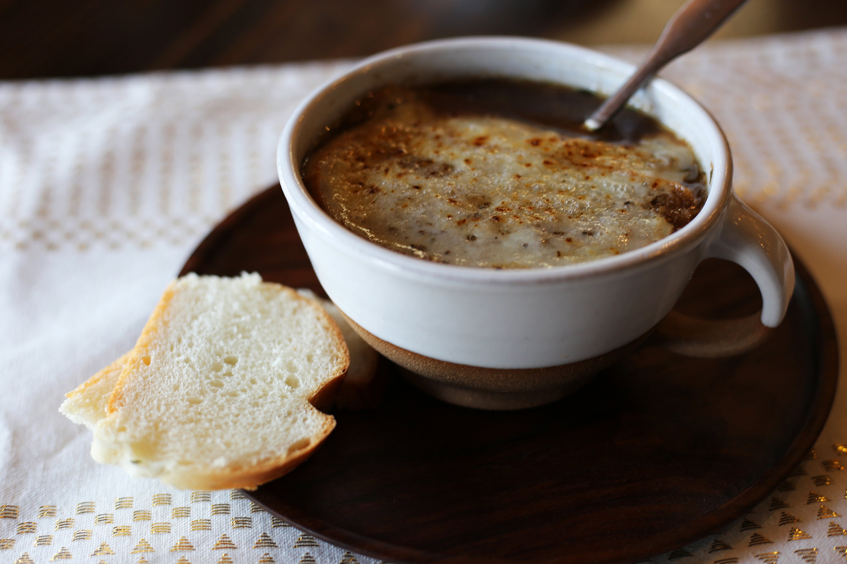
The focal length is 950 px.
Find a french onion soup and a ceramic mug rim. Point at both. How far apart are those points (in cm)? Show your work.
French onion soup: at (501, 174), depth ≈ 27.0 cm
Ceramic mug rim: at (477, 273), depth ≈ 22.0 cm
Gap across the image ≈ 3.0 cm
Depth gap = 27.0 - 22.0 = 5.0 cm
Total distance = sqrt(gap across the image^2 + depth gap^2) = sqrt(3.0^2 + 5.0^2) = 5.8 cm
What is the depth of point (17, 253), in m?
0.343
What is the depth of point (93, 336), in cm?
30.8
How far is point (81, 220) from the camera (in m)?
0.362
